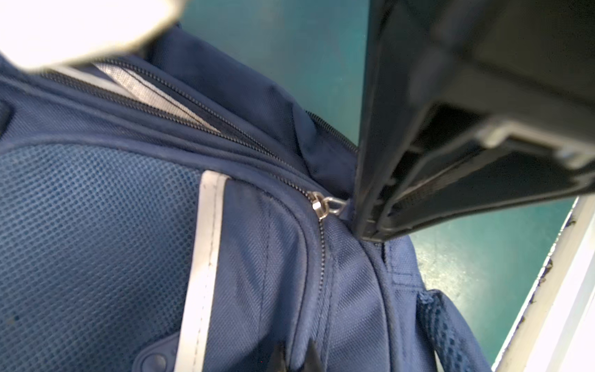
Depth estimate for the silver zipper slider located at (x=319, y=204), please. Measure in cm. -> Roughly 11.6cm from the viewpoint.
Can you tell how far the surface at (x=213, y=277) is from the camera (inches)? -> Depth: 4.0in.
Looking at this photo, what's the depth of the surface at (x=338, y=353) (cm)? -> Approximately 9.6cm.
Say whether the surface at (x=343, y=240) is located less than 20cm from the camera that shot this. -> Yes.
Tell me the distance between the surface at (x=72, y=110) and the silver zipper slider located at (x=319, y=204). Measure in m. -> The distance is about 0.119m.
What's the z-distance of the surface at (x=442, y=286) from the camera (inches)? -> About 5.8in from the camera.
